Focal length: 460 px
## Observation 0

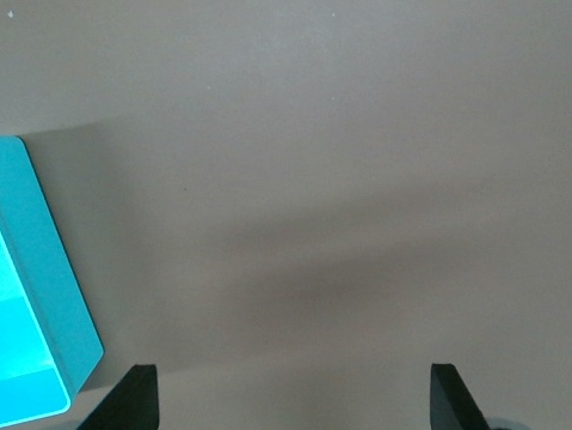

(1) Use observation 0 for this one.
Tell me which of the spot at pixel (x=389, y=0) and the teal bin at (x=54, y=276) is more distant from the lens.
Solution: The teal bin at (x=54, y=276)
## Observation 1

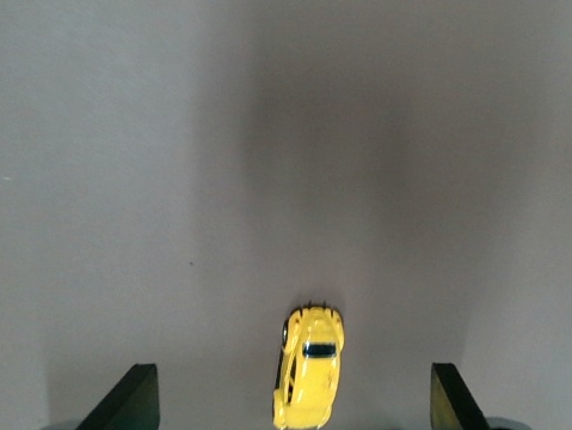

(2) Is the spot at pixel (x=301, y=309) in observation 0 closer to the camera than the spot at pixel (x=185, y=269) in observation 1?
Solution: No
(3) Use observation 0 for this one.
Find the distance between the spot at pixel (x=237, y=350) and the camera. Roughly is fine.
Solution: Approximately 623 mm
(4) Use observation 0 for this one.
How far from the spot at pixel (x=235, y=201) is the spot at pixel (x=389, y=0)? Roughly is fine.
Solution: Approximately 291 mm
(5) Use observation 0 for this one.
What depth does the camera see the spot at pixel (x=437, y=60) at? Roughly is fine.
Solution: Approximately 505 mm
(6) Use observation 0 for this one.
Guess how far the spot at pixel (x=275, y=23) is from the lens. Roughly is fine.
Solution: Approximately 512 mm
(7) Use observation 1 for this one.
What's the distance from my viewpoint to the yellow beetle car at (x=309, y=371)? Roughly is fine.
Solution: Approximately 346 mm
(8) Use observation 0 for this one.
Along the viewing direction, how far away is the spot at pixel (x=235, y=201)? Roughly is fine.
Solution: Approximately 571 mm
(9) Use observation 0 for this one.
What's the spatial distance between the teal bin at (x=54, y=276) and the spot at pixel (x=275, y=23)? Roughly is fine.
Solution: Approximately 395 mm
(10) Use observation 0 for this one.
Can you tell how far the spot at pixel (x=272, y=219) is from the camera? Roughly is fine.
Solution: Approximately 572 mm
